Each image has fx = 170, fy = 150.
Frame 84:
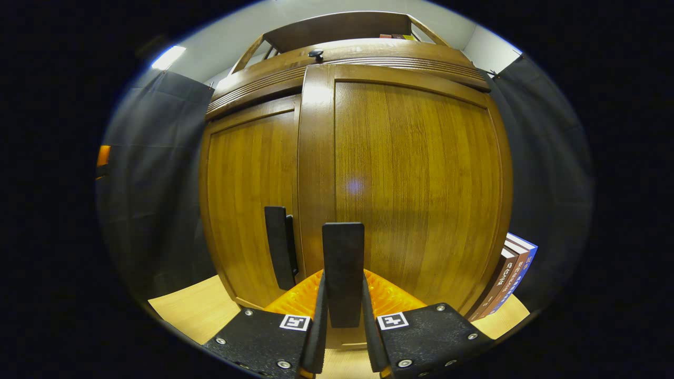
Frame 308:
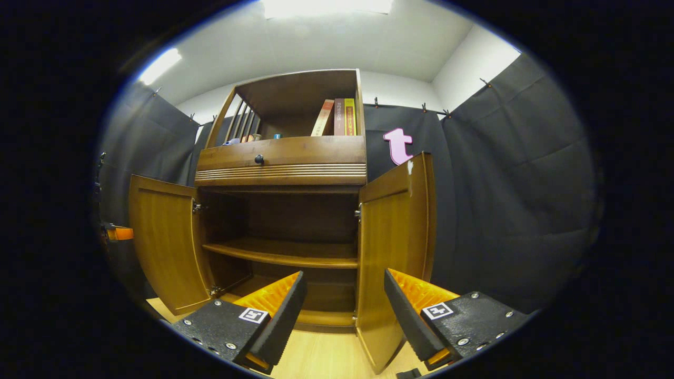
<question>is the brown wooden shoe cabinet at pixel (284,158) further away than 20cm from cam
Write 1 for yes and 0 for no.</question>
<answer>1</answer>
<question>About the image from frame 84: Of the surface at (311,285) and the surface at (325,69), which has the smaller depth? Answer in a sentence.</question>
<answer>For the surface at (311,285) versus the surface at (325,69), closer to the camera is the surface at (311,285).</answer>
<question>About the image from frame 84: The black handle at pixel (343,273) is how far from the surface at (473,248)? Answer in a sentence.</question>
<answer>The actual distance between the surface at (473,248) and the black handle at pixel (343,273) is close to 19.8cm.</answer>
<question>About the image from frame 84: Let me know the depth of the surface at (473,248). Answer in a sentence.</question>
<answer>The image puts the surface at (473,248) at a depth of 17.3cm.</answer>
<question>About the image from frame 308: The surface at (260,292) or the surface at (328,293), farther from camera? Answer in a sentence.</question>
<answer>Comparing how far the surface at (260,292) and the surface at (328,293) are from the camera, the farther is the surface at (328,293).</answer>
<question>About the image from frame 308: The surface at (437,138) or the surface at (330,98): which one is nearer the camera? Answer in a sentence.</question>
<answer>Measured from the camera, the closer of the surface at (437,138) and the surface at (330,98) is the surface at (330,98).</answer>
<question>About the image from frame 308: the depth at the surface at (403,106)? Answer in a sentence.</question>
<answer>The camera is separated from the surface at (403,106) by 102.9cm.</answer>
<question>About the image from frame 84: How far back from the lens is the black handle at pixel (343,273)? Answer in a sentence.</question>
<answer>The black handle at pixel (343,273) sits 12.1cm from the camera.</answer>
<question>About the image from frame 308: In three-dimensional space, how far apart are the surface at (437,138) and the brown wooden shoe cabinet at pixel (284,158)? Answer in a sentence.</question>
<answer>Measured point to point, the surface at (437,138) and the brown wooden shoe cabinet at pixel (284,158) are 102.3cm apart.</answer>
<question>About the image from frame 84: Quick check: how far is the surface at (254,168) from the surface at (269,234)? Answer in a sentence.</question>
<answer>The surface at (269,234) lies at a distance from the surface at (254,168) of about 11.9cm.</answer>
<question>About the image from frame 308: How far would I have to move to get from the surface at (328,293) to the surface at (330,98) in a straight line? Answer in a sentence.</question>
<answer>The distance separating the surface at (328,293) and the surface at (330,98) is roughly 108.8cm.</answer>
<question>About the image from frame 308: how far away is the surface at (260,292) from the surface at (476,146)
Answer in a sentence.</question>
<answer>As the crow flies, the surface at (476,146) to the surface at (260,292) is 114.0cm.</answer>
